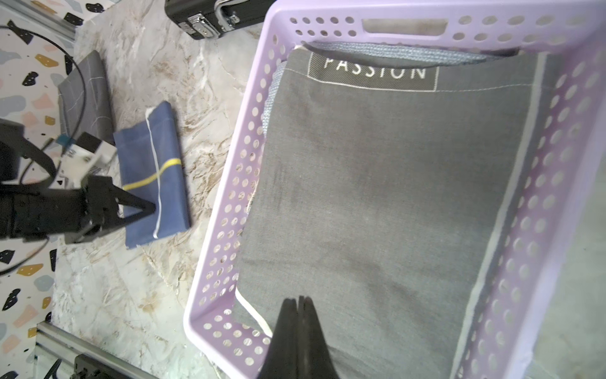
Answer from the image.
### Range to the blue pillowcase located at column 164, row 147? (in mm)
364

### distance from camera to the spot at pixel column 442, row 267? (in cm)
15.8

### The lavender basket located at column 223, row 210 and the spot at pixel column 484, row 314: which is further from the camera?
lavender basket located at column 223, row 210

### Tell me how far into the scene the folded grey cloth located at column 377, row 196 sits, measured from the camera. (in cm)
17.4

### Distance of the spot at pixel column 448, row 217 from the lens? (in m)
0.153

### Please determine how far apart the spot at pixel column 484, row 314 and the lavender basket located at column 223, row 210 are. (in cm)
23.6

